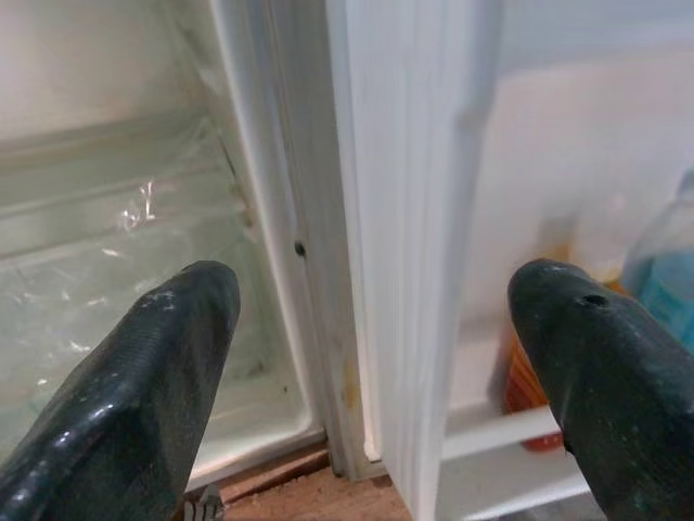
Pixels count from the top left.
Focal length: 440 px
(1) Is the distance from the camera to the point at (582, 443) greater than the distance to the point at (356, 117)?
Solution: no
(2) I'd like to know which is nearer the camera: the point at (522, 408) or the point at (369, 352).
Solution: the point at (369, 352)
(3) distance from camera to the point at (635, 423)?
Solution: 6.3 centimetres
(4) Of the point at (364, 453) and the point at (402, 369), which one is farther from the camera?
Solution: the point at (364, 453)
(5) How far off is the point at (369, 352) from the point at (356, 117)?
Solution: 16.4 centimetres
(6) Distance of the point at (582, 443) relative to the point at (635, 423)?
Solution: 1.6 centimetres
